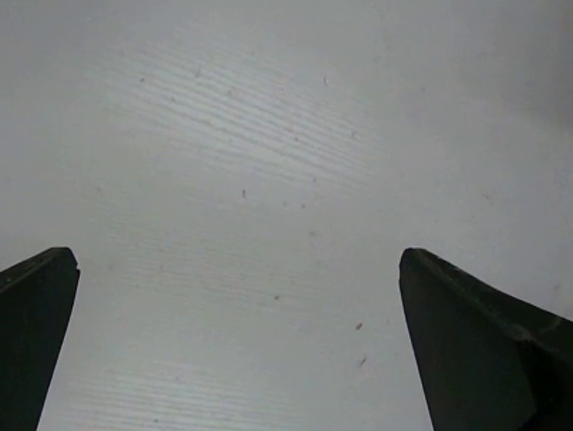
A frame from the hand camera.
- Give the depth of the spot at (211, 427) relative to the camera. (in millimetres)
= 359
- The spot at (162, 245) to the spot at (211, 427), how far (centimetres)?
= 12.4
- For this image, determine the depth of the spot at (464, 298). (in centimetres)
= 10.8
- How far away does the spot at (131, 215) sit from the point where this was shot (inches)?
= 12.7
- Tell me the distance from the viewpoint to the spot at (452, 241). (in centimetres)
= 43.0
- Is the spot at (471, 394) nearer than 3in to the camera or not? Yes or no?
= No.
